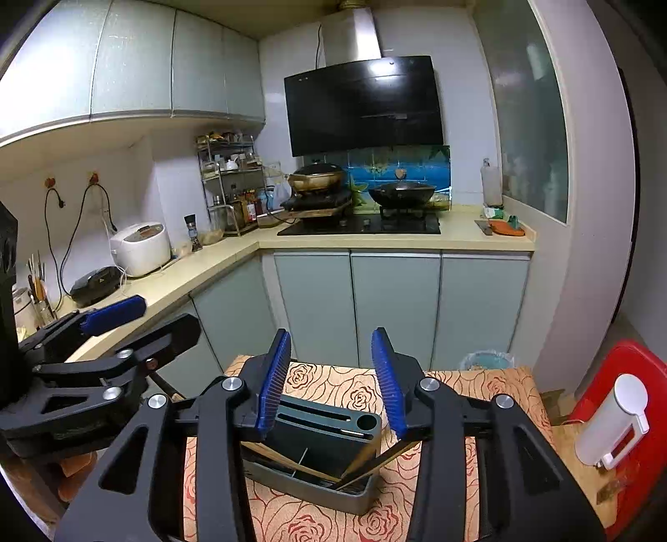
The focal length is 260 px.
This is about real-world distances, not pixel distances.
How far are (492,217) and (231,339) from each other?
53.99 inches

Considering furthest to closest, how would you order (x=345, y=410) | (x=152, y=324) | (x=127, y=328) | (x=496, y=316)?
(x=496, y=316)
(x=152, y=324)
(x=127, y=328)
(x=345, y=410)

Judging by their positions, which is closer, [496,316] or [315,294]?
[496,316]

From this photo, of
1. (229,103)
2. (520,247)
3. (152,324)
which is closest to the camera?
(152,324)

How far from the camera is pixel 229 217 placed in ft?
4.24

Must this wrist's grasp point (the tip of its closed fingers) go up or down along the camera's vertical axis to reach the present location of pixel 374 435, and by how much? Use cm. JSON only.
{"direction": "down", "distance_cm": 11.1}

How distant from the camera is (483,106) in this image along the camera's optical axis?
1.01m

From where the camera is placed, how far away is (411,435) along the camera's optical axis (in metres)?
0.06

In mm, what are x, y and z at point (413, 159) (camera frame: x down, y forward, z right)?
(-640, 1284, 460)

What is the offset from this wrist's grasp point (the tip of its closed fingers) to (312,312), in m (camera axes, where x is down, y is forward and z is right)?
(0.152, 1.099, -0.095)

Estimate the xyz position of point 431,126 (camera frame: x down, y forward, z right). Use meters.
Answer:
(-0.748, 1.082, 0.508)

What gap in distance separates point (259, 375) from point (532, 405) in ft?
1.61

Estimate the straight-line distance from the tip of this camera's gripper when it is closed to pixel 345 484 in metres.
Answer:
0.21

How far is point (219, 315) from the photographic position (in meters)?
0.94

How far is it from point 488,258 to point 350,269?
0.56 m

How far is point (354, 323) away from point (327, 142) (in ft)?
3.18

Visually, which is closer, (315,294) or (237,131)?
(315,294)

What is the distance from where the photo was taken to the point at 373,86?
107.1 centimetres

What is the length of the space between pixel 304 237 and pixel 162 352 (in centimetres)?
102.0

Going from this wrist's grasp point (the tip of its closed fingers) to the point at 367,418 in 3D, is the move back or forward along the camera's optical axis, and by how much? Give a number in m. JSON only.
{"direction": "forward", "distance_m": 0.091}

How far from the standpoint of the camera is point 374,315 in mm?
1120

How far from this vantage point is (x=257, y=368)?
87 mm

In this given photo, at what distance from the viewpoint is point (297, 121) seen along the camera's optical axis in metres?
1.28

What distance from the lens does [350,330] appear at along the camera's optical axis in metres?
1.20

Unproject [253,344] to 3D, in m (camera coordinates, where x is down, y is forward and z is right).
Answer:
(0.339, 1.162, -0.376)

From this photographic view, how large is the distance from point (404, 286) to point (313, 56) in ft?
4.76

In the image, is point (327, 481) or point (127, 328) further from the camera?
point (127, 328)
